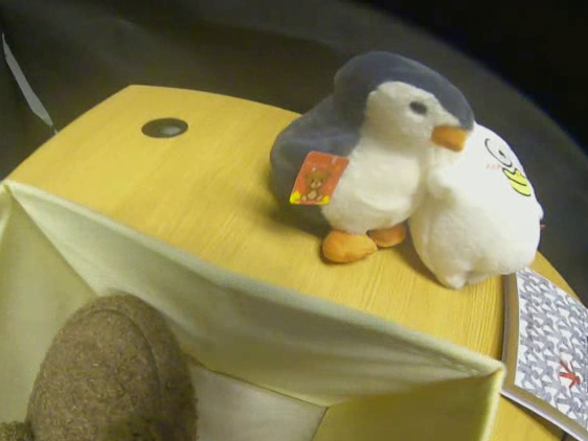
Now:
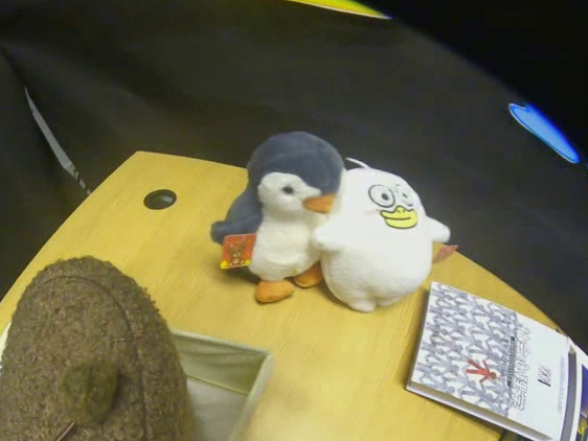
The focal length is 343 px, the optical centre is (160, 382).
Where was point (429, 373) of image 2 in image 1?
[529, 375]
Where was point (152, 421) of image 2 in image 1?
moved
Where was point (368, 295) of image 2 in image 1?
[472, 267]
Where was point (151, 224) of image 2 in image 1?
[153, 154]
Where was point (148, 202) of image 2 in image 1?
[147, 130]
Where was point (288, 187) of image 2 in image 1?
[419, 104]
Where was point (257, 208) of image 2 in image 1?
[354, 125]
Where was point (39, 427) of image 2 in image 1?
moved
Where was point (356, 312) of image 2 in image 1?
[443, 289]
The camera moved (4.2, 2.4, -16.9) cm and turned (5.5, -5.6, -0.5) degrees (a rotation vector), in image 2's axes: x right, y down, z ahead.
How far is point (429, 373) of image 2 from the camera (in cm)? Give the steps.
Same point in image 1: (529, 375)
Lens distortion: too large to triangulate
Depth by eye ≈ 30.6 cm
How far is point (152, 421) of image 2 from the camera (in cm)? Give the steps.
Same point in image 1: it moved, so can't triangulate
Depth by eye ≈ 12.3 cm
